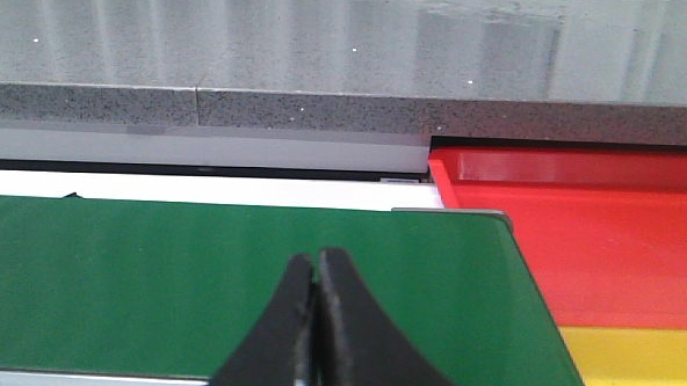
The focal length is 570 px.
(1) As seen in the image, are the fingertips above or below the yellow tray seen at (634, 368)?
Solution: above
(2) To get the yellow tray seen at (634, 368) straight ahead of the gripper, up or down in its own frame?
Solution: down
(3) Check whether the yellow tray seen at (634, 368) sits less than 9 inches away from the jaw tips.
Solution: no
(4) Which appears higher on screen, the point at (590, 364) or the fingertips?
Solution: the fingertips
